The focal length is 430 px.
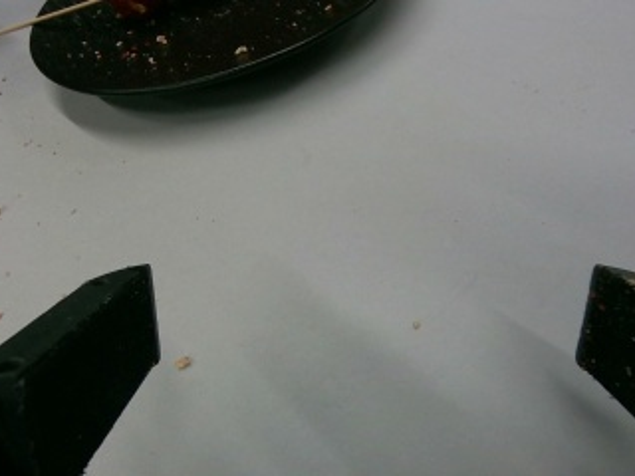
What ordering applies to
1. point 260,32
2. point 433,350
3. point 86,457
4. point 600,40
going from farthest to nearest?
point 260,32 > point 600,40 > point 433,350 > point 86,457

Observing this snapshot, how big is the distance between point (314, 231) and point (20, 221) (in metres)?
0.126

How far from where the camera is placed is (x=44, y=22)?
239 mm

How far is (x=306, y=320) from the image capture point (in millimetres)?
128

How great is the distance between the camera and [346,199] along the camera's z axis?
0.495ft

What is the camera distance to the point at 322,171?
0.528ft

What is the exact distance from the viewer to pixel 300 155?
16.8cm

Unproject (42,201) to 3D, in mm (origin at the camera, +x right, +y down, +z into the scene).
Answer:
(-117, -16, 185)

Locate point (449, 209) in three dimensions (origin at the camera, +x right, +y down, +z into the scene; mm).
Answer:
(43, -9, 139)

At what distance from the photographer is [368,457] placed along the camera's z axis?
0.340ft

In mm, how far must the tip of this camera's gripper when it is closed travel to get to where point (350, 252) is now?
26

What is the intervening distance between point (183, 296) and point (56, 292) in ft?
0.164

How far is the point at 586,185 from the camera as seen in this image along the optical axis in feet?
0.438

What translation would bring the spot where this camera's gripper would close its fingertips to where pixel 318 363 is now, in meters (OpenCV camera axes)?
(-0.011, 0.028, 0.008)

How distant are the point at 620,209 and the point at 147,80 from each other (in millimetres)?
182

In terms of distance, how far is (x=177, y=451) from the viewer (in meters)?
0.114

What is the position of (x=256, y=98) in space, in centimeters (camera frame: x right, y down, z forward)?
(-2.7, -6.3, 19.6)

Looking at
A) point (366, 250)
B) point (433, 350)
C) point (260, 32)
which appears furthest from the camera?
point (260, 32)

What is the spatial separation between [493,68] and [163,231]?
145mm

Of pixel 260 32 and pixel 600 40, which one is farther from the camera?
pixel 260 32

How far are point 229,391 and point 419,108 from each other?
12.5 centimetres

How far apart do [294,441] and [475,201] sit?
0.091 meters

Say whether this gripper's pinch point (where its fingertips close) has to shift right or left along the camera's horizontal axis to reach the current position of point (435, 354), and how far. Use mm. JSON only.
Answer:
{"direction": "right", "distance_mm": 20}

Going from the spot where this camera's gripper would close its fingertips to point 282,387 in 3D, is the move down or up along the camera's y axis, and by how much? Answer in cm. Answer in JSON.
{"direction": "down", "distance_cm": 3.4}

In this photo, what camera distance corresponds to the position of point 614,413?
0.098 metres

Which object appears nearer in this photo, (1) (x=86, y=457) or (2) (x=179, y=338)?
(1) (x=86, y=457)

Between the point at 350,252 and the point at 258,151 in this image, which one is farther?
the point at 258,151
